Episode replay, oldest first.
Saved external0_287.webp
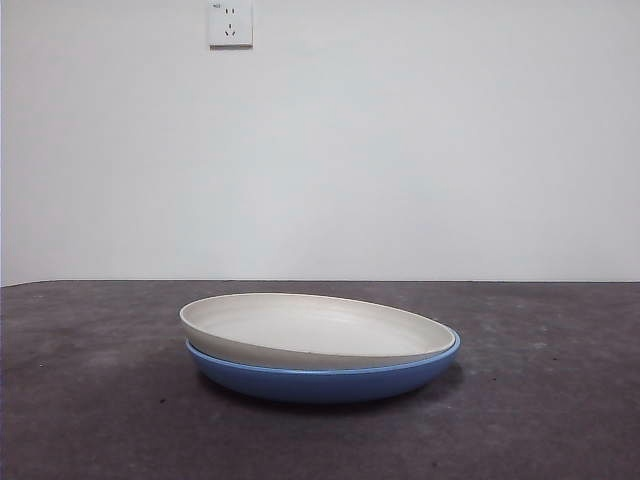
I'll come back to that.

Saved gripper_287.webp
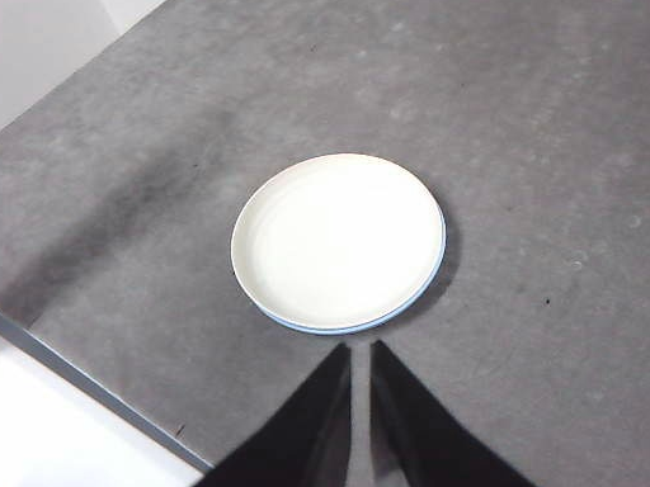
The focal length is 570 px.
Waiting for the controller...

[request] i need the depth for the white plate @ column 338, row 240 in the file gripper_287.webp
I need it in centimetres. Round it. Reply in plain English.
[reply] 57 cm or so.
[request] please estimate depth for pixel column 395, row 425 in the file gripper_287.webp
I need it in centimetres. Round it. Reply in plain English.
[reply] 9 cm from the camera.
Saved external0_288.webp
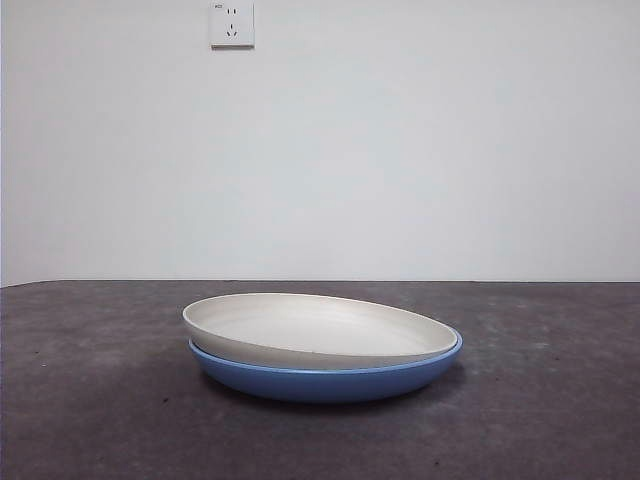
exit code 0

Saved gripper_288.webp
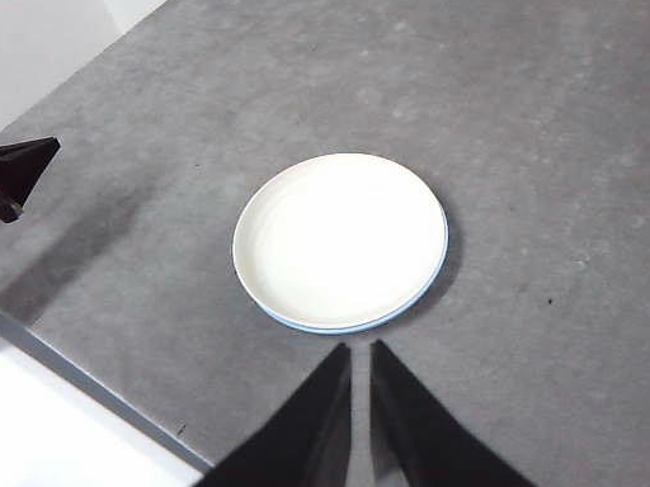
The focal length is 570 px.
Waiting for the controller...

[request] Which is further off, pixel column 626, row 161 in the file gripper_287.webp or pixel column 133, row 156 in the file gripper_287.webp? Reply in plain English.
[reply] Pixel column 133, row 156 in the file gripper_287.webp.
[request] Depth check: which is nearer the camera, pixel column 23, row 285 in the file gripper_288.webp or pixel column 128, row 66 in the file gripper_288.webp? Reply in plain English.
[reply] Pixel column 23, row 285 in the file gripper_288.webp is nearer the lens.
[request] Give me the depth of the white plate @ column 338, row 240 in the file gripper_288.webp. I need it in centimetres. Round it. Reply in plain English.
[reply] 57 cm from the camera.
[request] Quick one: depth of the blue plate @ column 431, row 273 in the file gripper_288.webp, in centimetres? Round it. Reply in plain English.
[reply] It's 51 cm away.
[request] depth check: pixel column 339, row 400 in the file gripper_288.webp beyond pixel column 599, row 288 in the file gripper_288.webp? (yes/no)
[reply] No
